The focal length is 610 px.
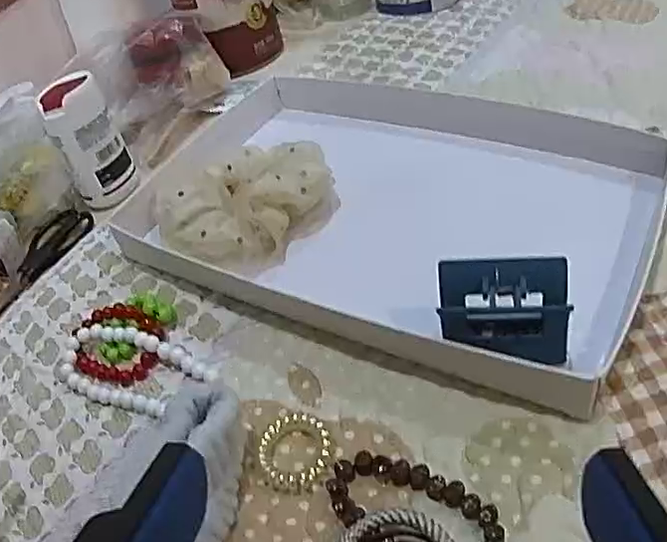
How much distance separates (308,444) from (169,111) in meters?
0.371

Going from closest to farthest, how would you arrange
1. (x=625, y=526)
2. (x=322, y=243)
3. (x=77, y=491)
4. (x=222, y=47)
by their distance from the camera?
(x=625, y=526) → (x=77, y=491) → (x=322, y=243) → (x=222, y=47)

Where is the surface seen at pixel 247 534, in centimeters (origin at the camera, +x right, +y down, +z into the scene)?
(-4.2, 12.1, 26.3)

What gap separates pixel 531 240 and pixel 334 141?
0.621 feet

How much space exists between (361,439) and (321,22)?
1.812ft

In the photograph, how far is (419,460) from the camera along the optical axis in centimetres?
27.2

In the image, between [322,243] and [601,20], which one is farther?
[601,20]

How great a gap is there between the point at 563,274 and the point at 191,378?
0.210 metres

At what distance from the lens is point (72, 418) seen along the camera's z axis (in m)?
0.334

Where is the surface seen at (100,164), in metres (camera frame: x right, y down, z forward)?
(-0.191, -0.087, 0.467)

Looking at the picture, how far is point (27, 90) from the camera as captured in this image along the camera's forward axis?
1.687 feet

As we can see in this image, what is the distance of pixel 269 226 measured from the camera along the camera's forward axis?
379 mm

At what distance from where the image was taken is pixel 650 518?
0.083m

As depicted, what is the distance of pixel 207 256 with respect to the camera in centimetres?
38.9

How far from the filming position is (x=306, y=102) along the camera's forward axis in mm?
516

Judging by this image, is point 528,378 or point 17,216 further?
point 17,216

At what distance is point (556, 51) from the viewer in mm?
528

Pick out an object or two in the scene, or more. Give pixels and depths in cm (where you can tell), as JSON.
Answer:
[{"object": "cream scrunchie", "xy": [248, 199], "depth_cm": 38.5}, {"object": "white tray", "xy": [649, 208]}, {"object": "grey scrunchie", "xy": [217, 478]}, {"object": "gold ring tie", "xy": [295, 450]}, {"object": "brown bead bracelet", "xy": [417, 487]}]
